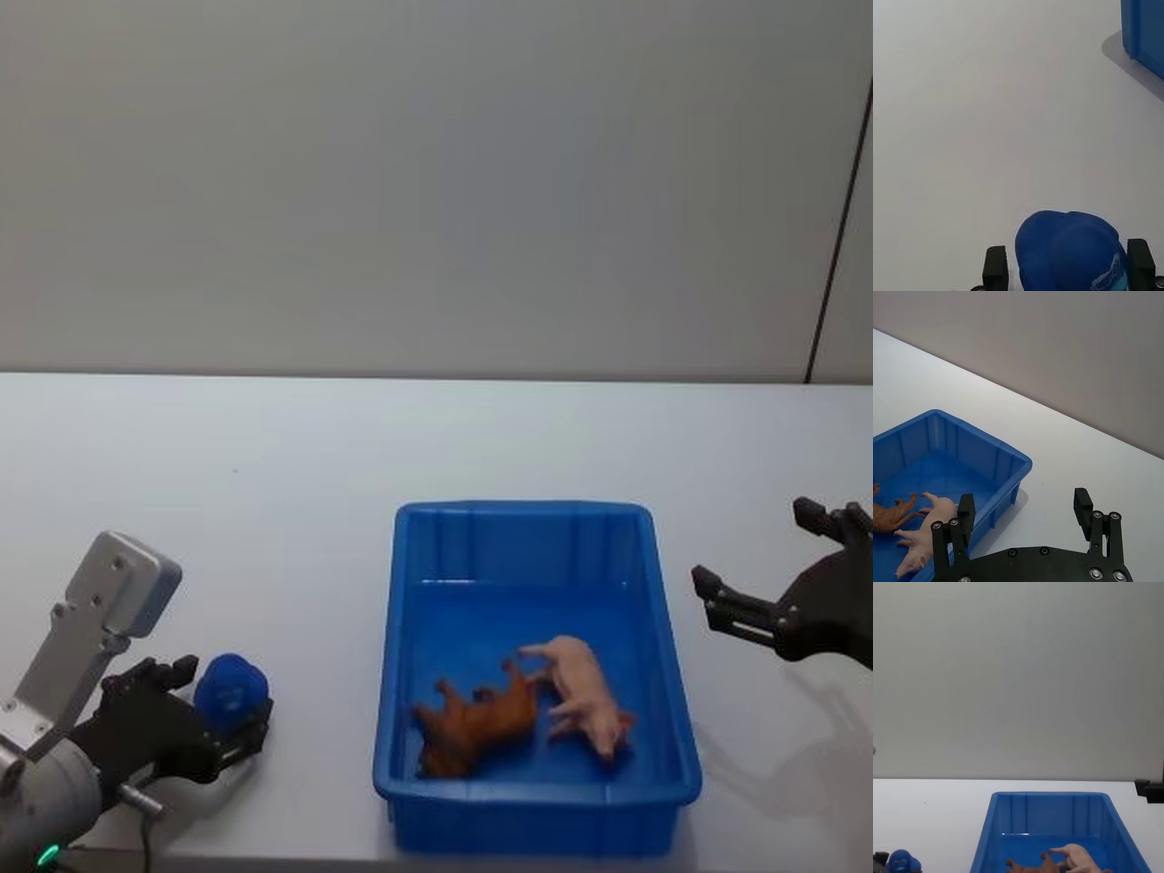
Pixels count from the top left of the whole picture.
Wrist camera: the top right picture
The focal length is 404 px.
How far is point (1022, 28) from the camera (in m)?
0.31
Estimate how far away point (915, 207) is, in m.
0.22
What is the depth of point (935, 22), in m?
0.34
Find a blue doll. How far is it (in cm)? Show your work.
Location: (1072, 271)
Endpoints: (1019, 270), (1125, 270)
Apparent size = 1125 - 1019 = 106 px
Real size ≈ 4.4 cm
Distance from the camera = focal length × real size / apparent size = 404 × 4.4 / 106 = 16.8 cm
